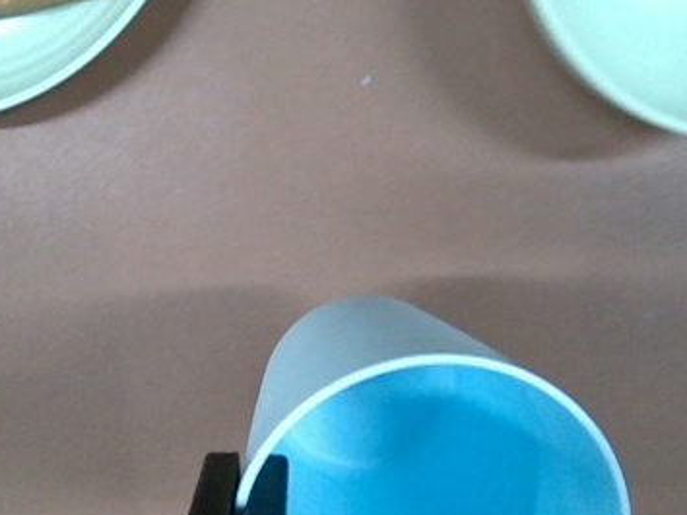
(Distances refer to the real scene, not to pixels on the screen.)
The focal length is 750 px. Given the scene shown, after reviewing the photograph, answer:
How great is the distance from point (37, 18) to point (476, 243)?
0.589 ft

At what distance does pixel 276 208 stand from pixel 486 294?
3.31 inches

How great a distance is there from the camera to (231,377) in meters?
0.285

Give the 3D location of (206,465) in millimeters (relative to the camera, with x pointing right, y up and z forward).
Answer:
(-28, -43, 154)

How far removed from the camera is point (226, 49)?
0.270 metres

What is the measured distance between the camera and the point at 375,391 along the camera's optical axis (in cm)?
22.9

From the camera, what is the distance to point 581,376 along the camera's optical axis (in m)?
0.289

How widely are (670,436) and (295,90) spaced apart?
19.1 cm

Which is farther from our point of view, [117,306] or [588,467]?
[117,306]

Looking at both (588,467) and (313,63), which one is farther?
(313,63)

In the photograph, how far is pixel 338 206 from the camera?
0.278 metres

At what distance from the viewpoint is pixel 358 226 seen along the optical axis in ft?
0.917

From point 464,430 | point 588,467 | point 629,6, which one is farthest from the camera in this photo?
point 629,6

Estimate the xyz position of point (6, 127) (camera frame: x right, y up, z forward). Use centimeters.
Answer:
(-12.6, 4.8, 27.1)

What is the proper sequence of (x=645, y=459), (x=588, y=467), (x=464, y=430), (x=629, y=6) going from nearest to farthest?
(x=588, y=467), (x=464, y=430), (x=629, y=6), (x=645, y=459)

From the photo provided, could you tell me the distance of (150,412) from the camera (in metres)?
0.286

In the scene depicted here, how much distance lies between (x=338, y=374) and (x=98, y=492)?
0.188 meters

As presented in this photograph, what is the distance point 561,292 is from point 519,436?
107 millimetres

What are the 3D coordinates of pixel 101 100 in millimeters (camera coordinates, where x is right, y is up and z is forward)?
(-89, 58, 271)

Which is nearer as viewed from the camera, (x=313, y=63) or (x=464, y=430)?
(x=464, y=430)

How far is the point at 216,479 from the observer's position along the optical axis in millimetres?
148

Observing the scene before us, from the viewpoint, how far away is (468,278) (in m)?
0.283

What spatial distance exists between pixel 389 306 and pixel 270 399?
0.280 ft
